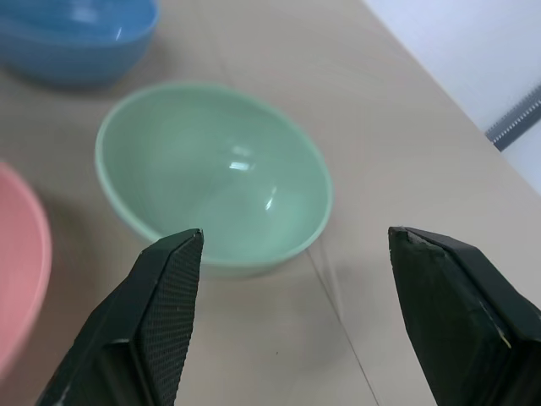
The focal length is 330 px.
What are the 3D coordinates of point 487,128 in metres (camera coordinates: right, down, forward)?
(0.472, -0.155, 0.696)

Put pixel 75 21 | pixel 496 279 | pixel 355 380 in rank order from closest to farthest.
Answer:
pixel 496 279 → pixel 355 380 → pixel 75 21

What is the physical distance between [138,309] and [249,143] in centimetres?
20.3

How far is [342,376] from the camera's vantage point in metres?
0.209

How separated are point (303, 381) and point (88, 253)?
0.148m

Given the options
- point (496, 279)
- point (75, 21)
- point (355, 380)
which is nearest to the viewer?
point (496, 279)

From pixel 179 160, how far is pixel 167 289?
174 millimetres

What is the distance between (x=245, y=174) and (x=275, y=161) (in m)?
0.026

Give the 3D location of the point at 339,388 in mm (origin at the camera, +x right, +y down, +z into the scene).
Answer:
(46, 116, 203)

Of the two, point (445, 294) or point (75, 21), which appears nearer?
point (445, 294)

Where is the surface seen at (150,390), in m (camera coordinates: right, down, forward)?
(-0.021, 0.035, 0.062)

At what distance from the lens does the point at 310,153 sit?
242mm

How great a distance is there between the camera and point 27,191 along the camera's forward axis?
0.147 m

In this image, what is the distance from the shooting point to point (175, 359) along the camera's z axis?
0.074 meters

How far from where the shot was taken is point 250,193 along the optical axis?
0.262 meters

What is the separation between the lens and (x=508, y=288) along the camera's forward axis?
63 mm

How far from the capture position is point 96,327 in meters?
0.058

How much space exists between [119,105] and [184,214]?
80mm

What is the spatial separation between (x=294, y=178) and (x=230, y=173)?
49 millimetres

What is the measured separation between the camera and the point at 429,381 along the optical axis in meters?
0.074

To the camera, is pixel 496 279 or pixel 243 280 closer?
pixel 496 279

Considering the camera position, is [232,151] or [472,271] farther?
[232,151]

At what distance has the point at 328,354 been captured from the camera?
21.4cm
